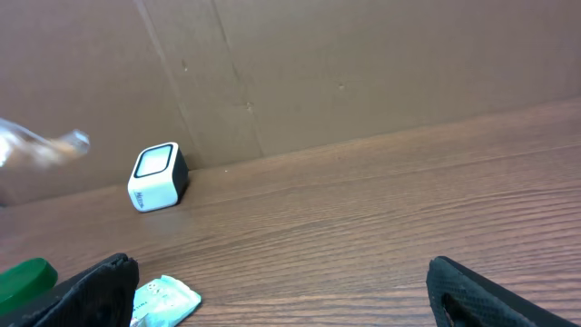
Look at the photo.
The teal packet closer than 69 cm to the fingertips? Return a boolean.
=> true
